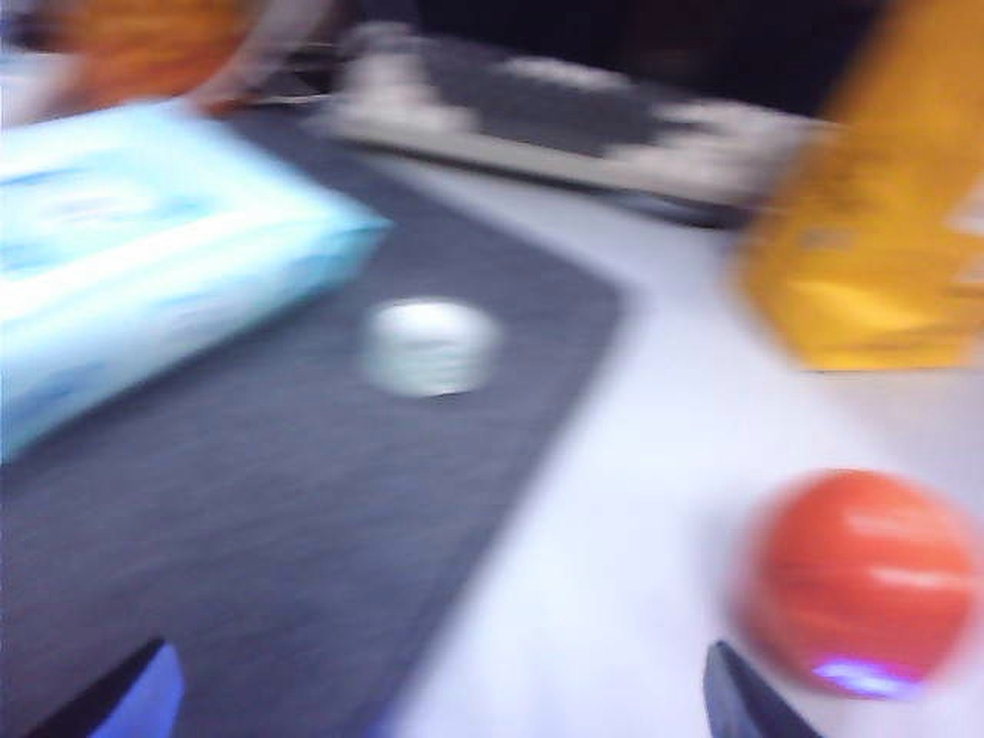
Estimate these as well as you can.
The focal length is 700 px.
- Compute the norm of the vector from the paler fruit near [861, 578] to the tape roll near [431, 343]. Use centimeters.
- About 17.1cm
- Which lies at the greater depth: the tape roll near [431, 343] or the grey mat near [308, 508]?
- The tape roll
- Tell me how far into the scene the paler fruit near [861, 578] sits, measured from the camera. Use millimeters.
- About 214mm
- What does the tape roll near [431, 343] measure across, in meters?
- About 0.062m
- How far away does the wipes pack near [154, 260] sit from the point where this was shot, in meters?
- About 0.238m
